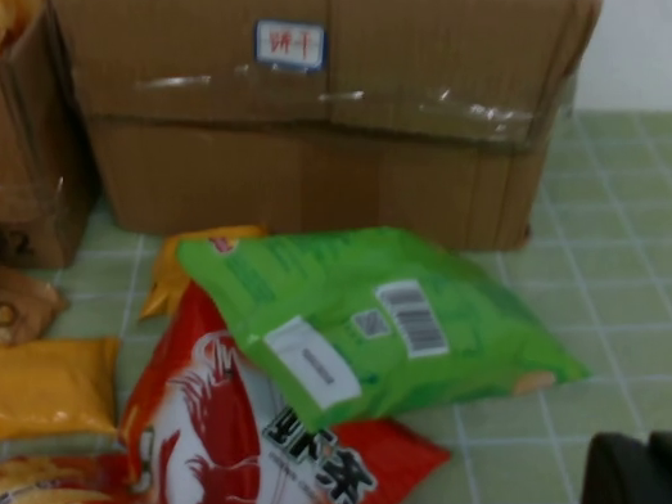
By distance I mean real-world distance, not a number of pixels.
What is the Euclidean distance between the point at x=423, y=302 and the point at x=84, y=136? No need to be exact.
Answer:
0.27 m
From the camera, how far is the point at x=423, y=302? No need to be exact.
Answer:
0.36 m
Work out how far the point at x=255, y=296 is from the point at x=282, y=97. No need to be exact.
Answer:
0.13 m
